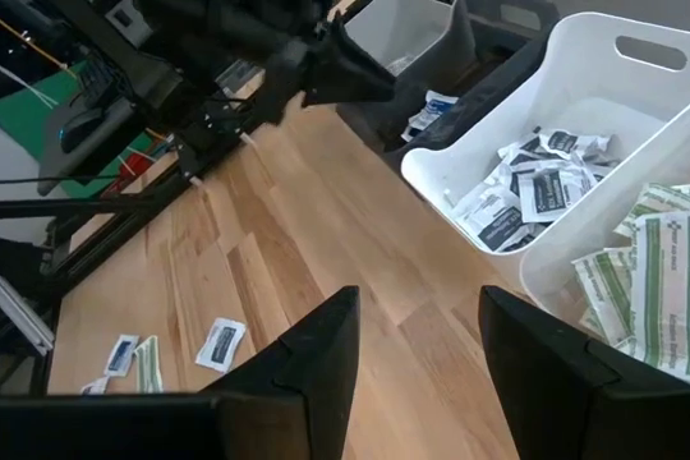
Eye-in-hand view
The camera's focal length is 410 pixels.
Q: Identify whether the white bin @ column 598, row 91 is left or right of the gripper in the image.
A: Right
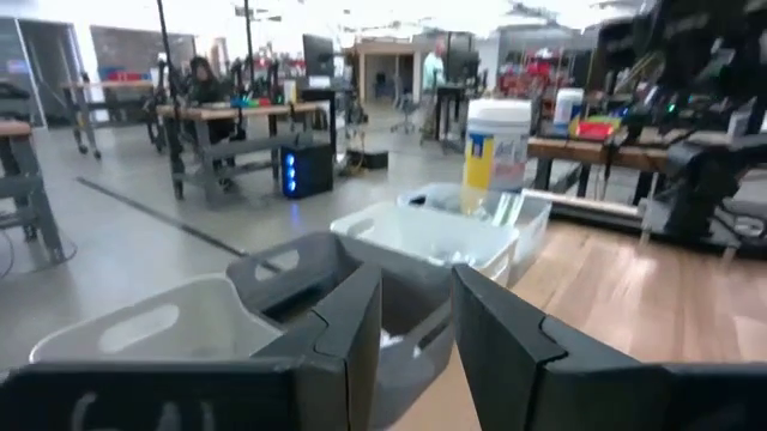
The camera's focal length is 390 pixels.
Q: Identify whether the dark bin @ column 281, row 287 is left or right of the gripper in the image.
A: Left
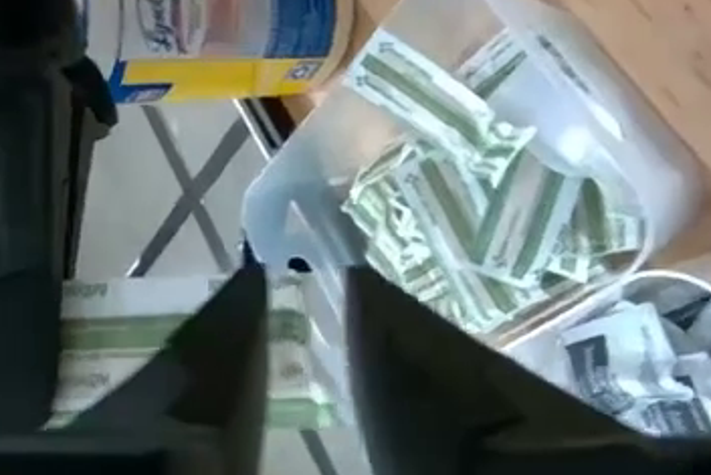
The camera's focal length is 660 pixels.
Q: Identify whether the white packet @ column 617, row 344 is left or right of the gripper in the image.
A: Right
